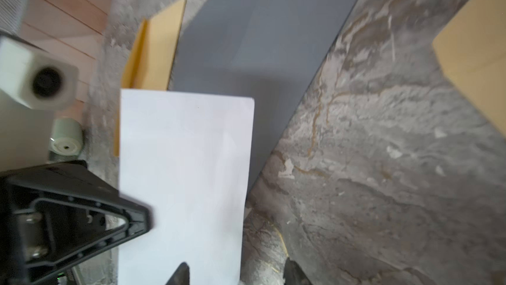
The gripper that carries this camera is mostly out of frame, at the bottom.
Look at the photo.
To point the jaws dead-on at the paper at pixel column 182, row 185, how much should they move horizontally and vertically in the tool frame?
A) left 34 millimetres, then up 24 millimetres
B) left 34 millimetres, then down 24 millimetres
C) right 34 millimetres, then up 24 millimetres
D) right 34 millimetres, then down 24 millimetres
A)
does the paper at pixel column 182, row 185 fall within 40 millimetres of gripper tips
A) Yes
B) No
B)
